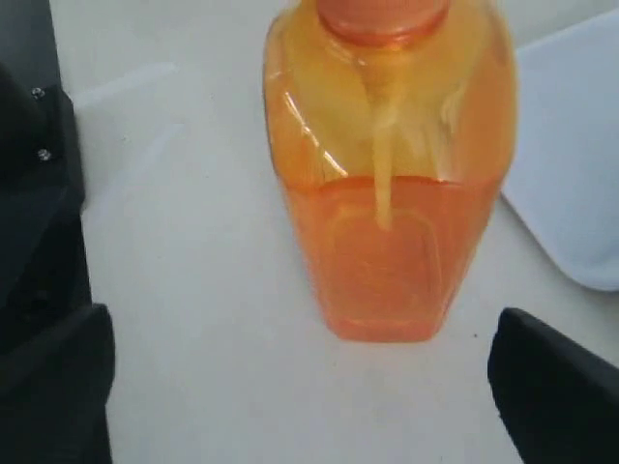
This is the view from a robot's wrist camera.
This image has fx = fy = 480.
1. what's the forward distance to the white tray near column 562, row 188 from the fingertips along the gripper's pointing direction
Looks like 8.5 in.
2. Does the white tray near column 562, row 188 appear on the right-hand side relative to the gripper? Reply YES or NO.
YES.
